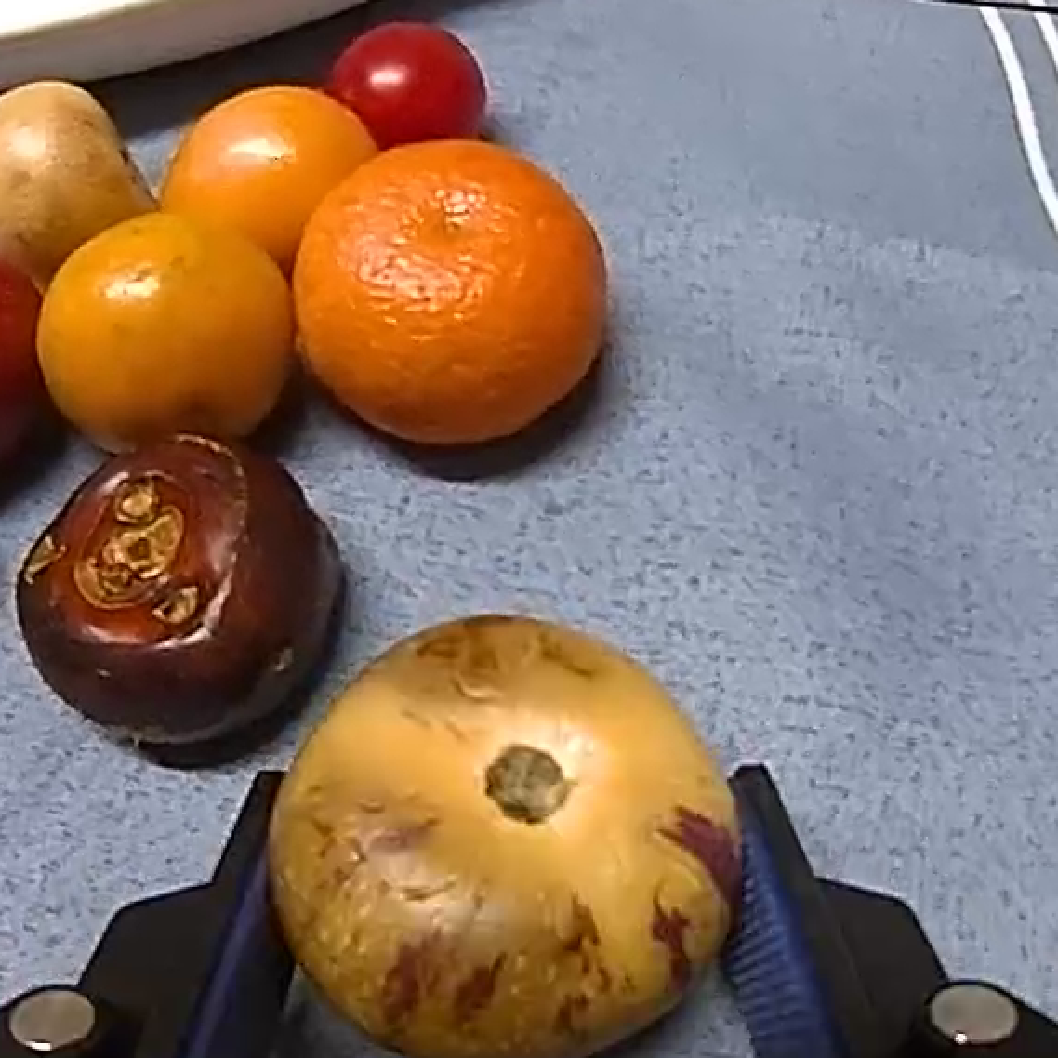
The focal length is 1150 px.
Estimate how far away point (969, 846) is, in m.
0.123
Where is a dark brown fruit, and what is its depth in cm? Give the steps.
Position in the image: (175, 588)
Endpoints: (91, 721), (280, 465)
Apparent size = sqrt((280 - 91)^2 + (721 - 465)^2) = 318 px
True size: about 3.9 cm
Depth = focal length * true size / apparent size = 1150 * 3.9 / 318 = 14.1 cm
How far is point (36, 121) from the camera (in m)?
0.172
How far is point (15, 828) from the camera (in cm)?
13.4
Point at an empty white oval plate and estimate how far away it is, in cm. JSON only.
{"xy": [90, 39], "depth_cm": 20.8}
